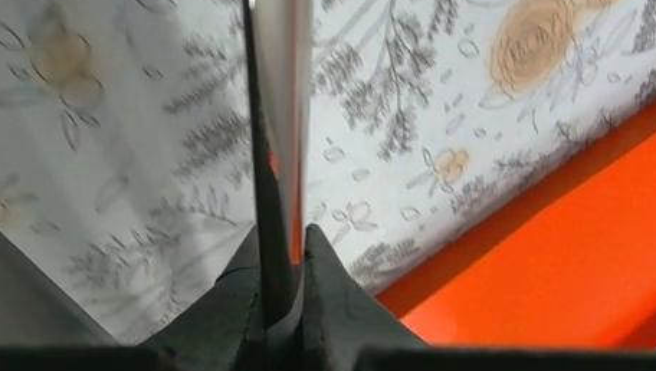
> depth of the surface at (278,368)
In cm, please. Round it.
9 centimetres from the camera.
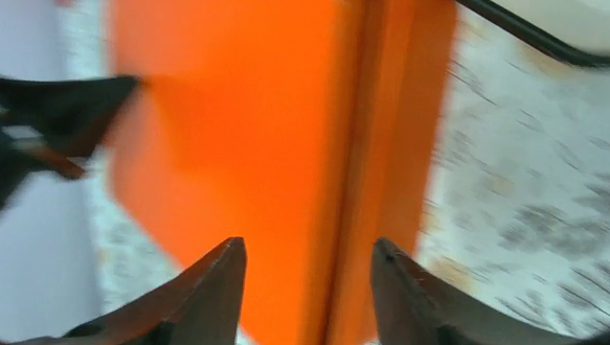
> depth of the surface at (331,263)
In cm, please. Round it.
21 centimetres from the camera.
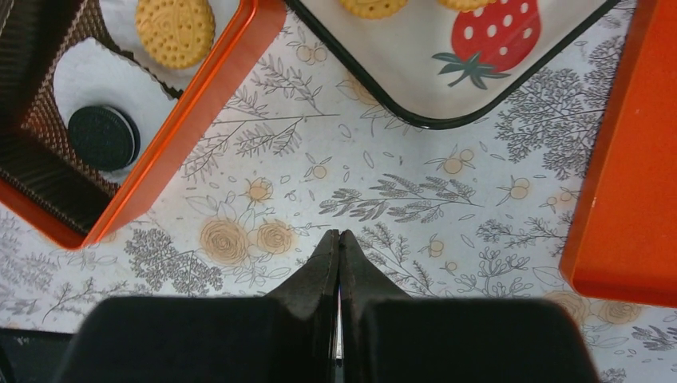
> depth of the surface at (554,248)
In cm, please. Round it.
24 centimetres from the camera.
